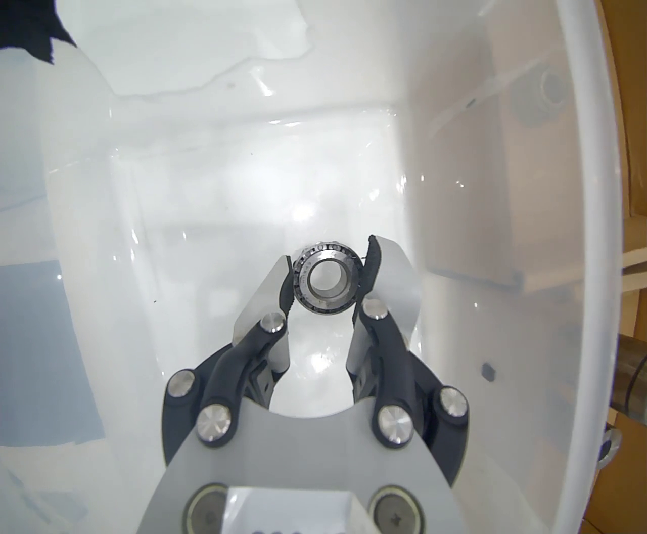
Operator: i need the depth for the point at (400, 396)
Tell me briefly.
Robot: The camera is 0.061 metres from the point at (400, 396).
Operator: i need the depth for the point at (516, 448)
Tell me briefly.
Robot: The camera is 0.104 metres from the point at (516, 448).
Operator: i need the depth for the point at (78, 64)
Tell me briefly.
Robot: The camera is 0.072 metres from the point at (78, 64).
